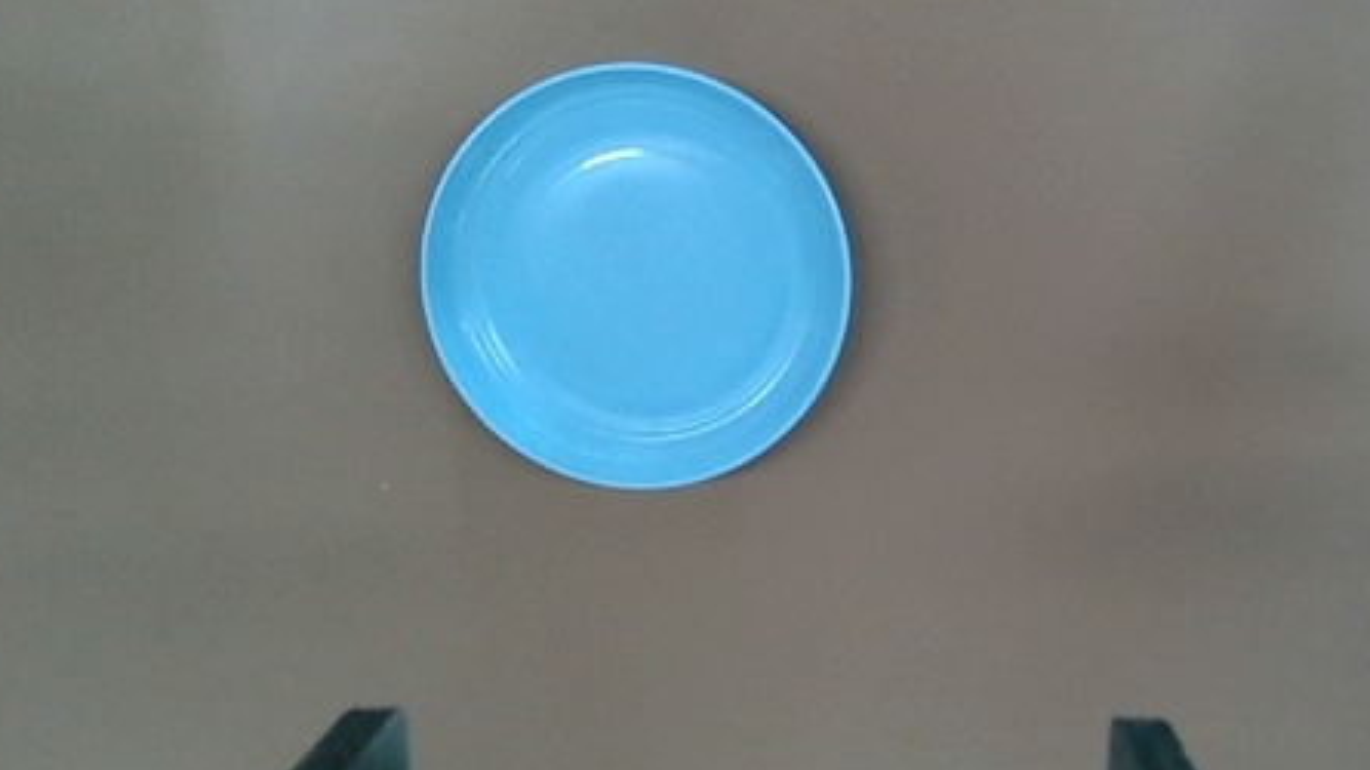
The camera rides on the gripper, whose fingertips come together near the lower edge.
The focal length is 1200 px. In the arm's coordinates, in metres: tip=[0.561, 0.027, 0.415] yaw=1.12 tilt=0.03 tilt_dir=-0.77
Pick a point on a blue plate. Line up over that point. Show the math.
Blue plate: at (638, 278)
Going straight down, the gripper lands at: (825, 315)
Error right in the image ≈ -0.089 m
Error up in the image ≈ 0.017 m
Image right, in the arm's axes = (cos(yaw), sin(yaw)) = (cos(1.12), sin(1.12)) = (0.436, 0.900)
Image up, in the arm's axes = (-sin(yaw), cos(yaw)) = (-0.900, 0.436)
Move = error right × image right + error up × image up = -0.089 × (0.436, 0.900) + 0.017 × (-0.900, 0.436) = (-0.054, -0.073) m
New position = tip + move = (0.561, 0.027) + (-0.054, -0.073) = (0.507, -0.046) m
Length of the move = √((-0.054)² + (-0.073)²) = 0.091 m
Already lined up (within 0.02 m)? 0.091 ≥ 0.02, so no
